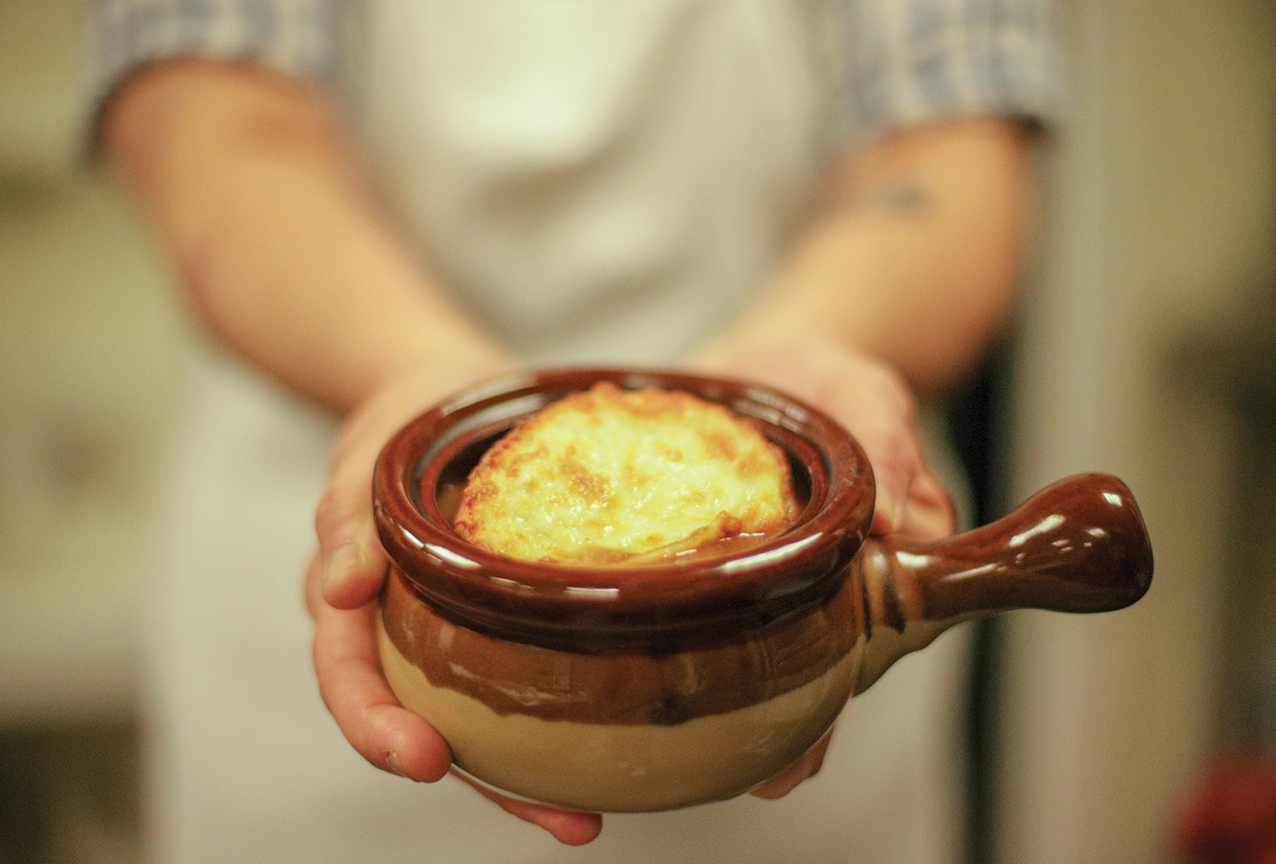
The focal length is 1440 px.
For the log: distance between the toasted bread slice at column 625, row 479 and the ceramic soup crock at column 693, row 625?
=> about 6.4 cm
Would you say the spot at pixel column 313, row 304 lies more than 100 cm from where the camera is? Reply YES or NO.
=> NO
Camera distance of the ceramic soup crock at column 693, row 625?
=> about 31.6 cm
